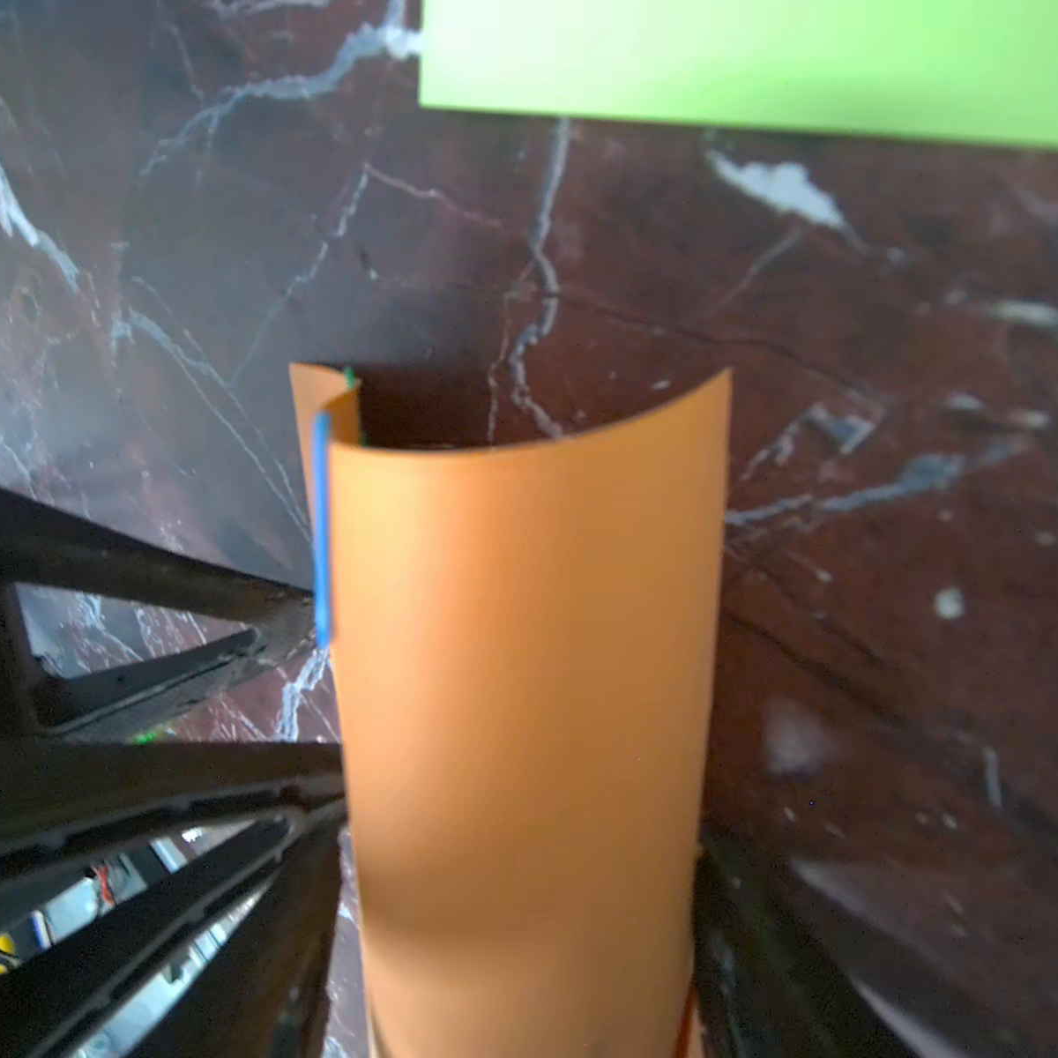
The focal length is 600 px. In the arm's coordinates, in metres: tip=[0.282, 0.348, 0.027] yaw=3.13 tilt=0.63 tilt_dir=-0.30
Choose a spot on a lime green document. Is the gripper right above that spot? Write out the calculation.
Lime green document: pixel (724, 56)
Where the gripper would land: (515, 860)
Error right in the image ≈ 0.019 m
Error up in the image ≈ 0.103 m
Image right, in the arm's axes = (cos(yaw), sin(yaw)) = (cos(3.13), sin(3.13)) = (-1.000, 0.012)
Image up, in the arm's axes = (-sin(yaw), cos(yaw)) = (-0.012, -1.000)
Move = error right · image right + error up · image up = 0.019 · (-1.000, 0.012) + 0.103 · (-0.012, -1.000) = (-0.020, -0.103) m
Target = tip + move = (0.282, 0.348) + (-0.020, -0.103) = (0.262, 0.245) m
Distance to move = √((-0.020)² + (-0.103)²) = 0.105 m
Lined up (within 0.02 m)? 0.105 ≥ 0.02, so no
